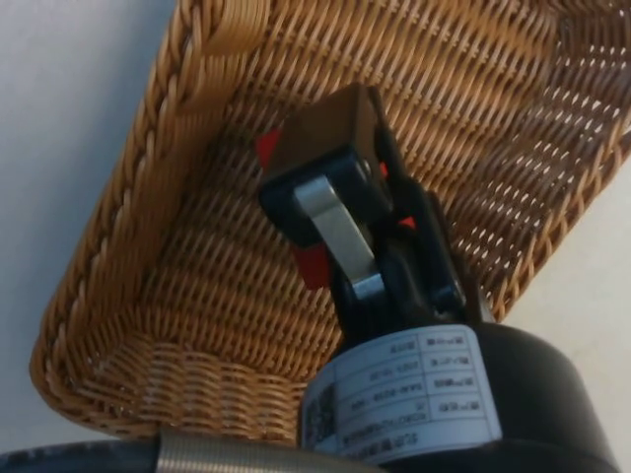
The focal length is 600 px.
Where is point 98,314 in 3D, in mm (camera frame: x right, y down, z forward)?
(-106, 33, 292)

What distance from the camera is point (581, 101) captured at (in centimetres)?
27.0

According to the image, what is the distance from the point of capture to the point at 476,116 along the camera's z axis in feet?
0.959

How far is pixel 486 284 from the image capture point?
0.286 m

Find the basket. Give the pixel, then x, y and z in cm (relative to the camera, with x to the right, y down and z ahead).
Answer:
[129, 245], at (-8.6, -0.1, 27.7)

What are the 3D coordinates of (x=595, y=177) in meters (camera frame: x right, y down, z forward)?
(0.119, -0.030, 0.259)

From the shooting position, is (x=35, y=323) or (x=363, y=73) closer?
(x=363, y=73)

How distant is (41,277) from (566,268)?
0.972 ft

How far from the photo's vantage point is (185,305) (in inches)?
12.77

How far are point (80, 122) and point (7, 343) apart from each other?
0.140m

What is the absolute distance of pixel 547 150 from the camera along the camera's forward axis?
0.278 m

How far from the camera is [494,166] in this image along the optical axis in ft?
0.981

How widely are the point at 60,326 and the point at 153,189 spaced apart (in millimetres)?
76

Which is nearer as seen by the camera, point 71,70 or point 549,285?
point 71,70

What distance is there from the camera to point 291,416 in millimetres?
347

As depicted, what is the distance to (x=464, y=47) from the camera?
278 millimetres

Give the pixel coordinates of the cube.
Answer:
(311, 264)

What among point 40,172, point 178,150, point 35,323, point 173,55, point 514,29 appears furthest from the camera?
point 35,323

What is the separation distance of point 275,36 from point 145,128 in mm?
74
